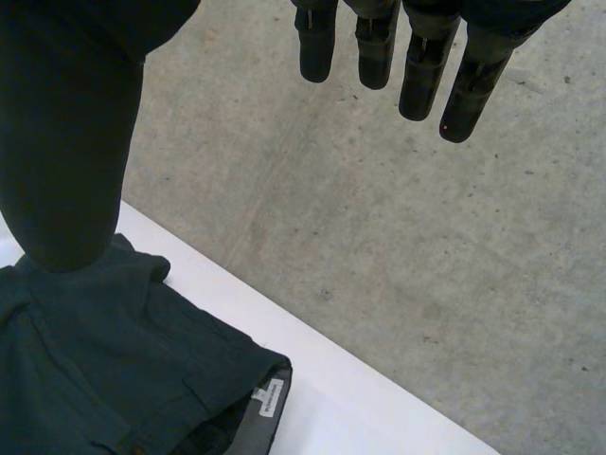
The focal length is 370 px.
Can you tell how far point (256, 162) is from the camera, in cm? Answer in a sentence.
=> It's about 74.9 cm away.
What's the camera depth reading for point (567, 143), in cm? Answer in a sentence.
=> I'd estimate 58.9 cm.
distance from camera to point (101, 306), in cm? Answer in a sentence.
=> That's 45.0 cm.
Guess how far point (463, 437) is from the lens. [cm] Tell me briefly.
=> Roughly 65.5 cm.
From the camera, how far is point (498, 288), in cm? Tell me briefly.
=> Looks like 64.1 cm.
